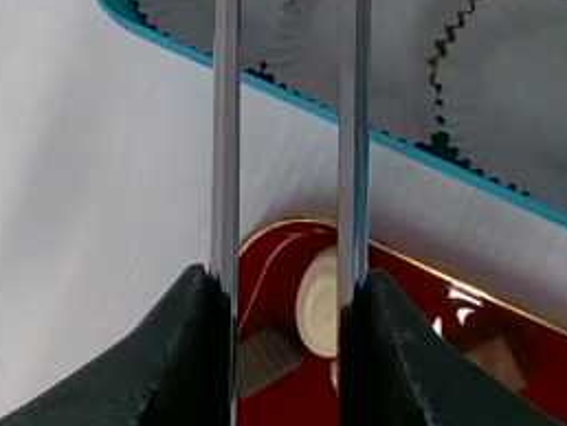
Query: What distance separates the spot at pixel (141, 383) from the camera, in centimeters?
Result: approximately 9 cm
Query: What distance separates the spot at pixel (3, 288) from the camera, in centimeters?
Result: approximately 34 cm
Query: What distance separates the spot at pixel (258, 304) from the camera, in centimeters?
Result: approximately 31 cm
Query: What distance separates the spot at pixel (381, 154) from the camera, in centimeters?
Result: approximately 29 cm
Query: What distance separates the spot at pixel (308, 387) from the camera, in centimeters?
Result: approximately 31 cm
